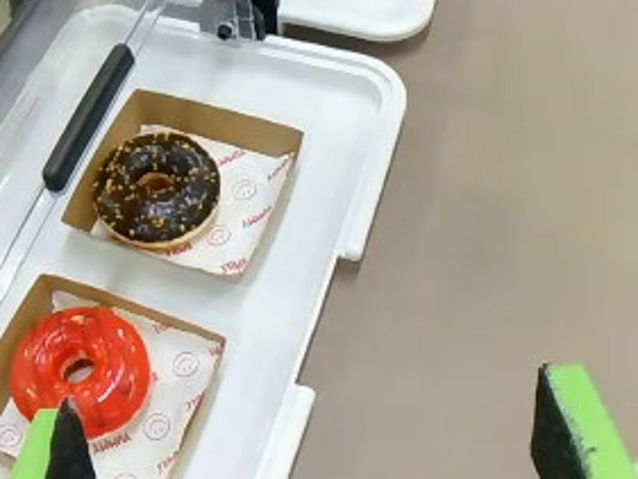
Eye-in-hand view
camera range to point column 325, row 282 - 21.9in
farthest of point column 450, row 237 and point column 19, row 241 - point column 450, row 237
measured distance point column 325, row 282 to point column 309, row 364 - 2.2in
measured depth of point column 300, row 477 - 20.2in
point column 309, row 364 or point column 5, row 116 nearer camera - point column 5, row 116
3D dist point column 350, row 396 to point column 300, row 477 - 2.5in
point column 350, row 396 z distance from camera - 21.3in
